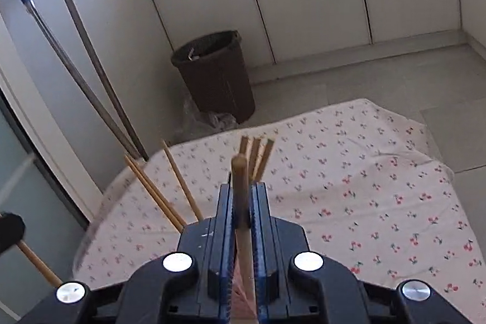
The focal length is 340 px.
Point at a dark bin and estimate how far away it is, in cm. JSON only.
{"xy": [210, 63], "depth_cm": 110.4}
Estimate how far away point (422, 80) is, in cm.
112.5
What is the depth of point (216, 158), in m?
0.66
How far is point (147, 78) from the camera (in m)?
1.17
